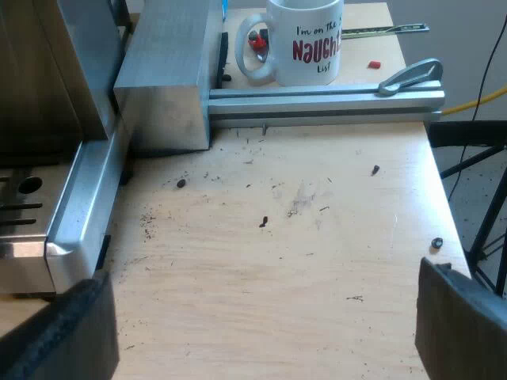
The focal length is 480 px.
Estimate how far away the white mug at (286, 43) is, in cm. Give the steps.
True size ≈ 11.8 cm
Edge pixels: (235, 43), (341, 43)
Size in pixels = 341 - 235 = 106 px
Distance from the camera = focal length · true size / size in pixels = 480 · 11.8 / 106 = 53.4 cm
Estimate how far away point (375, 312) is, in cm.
36.0
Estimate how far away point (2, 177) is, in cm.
40.2
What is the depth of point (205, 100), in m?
0.485
